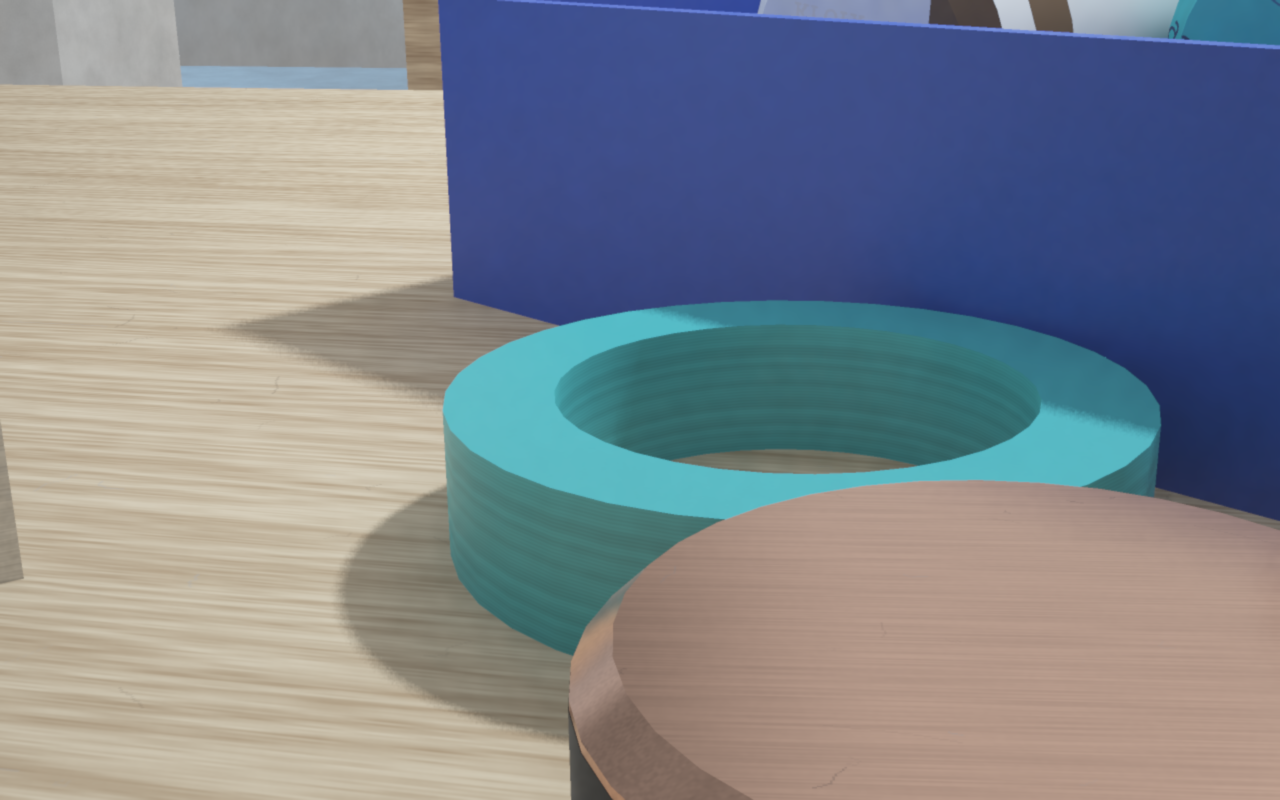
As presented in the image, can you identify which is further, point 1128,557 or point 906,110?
point 906,110

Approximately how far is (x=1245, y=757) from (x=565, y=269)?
0.863 feet

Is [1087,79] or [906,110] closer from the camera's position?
[1087,79]

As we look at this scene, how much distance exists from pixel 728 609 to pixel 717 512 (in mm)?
52

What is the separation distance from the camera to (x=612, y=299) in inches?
14.22

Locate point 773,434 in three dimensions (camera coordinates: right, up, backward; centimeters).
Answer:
(2.5, -0.6, -29.2)

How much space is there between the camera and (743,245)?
0.328m

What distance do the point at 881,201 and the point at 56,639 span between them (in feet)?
0.545

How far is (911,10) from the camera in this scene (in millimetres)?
337

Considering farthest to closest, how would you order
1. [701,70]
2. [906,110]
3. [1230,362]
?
1. [701,70]
2. [906,110]
3. [1230,362]

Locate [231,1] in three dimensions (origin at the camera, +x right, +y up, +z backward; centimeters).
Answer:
(-91.9, 89.6, -354.2)

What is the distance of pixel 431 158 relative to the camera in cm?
61.2

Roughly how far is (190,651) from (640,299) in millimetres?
160

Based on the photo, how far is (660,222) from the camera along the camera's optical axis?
344mm

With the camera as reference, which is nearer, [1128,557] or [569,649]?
[1128,557]

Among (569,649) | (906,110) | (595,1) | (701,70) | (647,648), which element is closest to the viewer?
(647,648)

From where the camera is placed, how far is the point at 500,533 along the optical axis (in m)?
0.221

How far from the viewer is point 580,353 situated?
269mm

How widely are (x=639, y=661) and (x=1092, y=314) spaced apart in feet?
0.524

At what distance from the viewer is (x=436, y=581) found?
9.42 inches

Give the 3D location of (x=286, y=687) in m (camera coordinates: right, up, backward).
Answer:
(-0.047, -0.038, -0.208)

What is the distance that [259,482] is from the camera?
0.919 feet

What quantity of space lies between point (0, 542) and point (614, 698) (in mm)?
141
